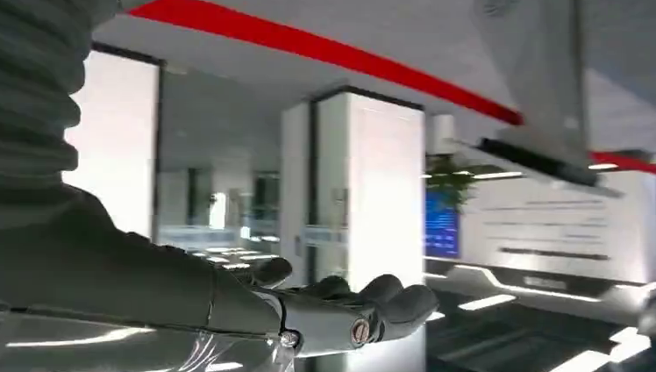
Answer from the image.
> What's the distance from my viewpoint to the point at 524,161? Answer in meters.
About 0.92 m
> How far back from the lens is the point at 363,273? Answer in meters.
About 3.07 m
> What margin of depth does the point at 290,250 have over the point at 283,38? Answer in meters.
About 3.15 m
> How far off is the point at 524,161 from the point at 283,38? Answer in meters.
About 0.65 m
> How far into the scene is the point at 301,256, counting from the camera? Answer in meters.
About 3.62 m
> Can you measure the point at 301,256 to the point at 363,273? Answer in meters.
About 0.78 m
